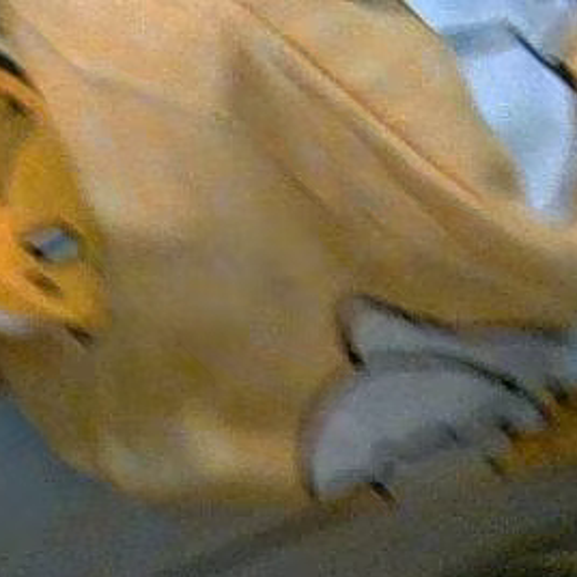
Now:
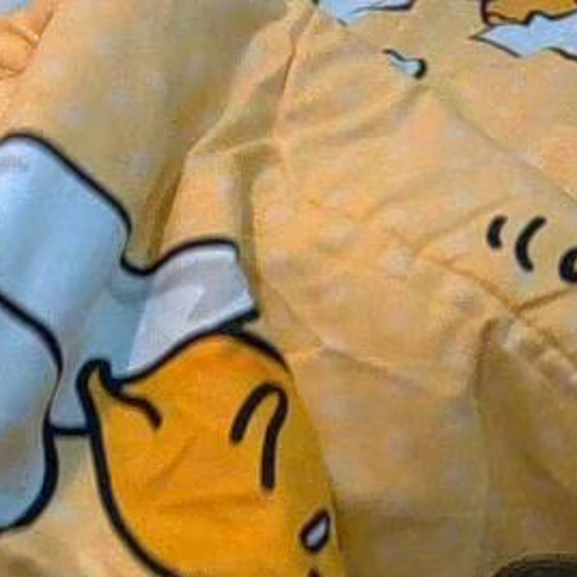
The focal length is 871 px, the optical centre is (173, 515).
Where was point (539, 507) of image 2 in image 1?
[305, 231]
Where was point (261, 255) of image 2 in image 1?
out of view
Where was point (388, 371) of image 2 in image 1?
[145, 90]
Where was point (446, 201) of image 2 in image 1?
out of view
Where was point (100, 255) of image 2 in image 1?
out of view
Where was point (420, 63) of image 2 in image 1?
out of view
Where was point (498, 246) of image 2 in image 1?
out of view
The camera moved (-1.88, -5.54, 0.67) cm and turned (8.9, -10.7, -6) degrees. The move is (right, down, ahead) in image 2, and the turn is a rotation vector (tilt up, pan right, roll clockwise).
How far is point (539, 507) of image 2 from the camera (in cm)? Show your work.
Match in image 1: (305, 231)
Lens distortion: small
With the camera's turn undone = (305, 231) rotated by (-8.9, 10.7, 6) degrees = (493, 388)
Parallax in y = 388 - 507 = -119 px
Pixels from centre = 388 - 515 = -127 px
Depth = (focal length × move down - pixels from centre × move ahead) / parallax = (871 × (-5.54) - (-127) × 0.67) / (-119) = (-4825.34 - (-85.09)) / (-119) = -4740.25 / (-119) = 39.8 cm
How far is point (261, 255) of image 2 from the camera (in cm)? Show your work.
Match in image 1: out of view, so can't triangulate
Depth ≈ 38.5 cm
